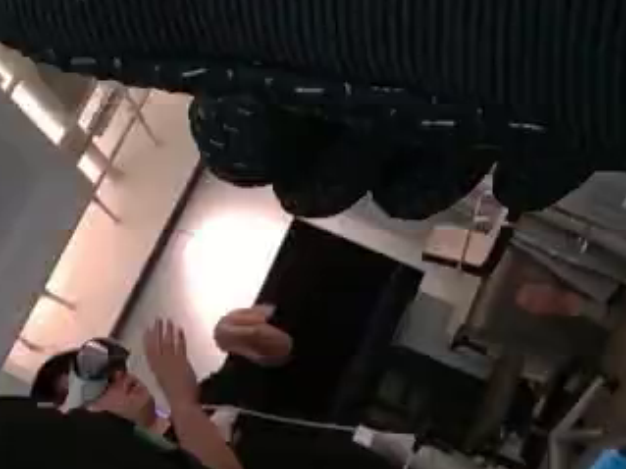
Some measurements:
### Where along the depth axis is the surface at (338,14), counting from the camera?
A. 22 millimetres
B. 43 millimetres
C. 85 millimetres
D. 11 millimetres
C

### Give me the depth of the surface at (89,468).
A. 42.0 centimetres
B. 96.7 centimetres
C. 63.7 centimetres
C

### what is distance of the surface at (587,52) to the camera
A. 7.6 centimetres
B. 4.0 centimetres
A

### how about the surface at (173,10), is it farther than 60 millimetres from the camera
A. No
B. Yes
B

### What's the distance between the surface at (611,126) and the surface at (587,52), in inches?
0.3 inches

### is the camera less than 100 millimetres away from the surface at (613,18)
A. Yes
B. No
A

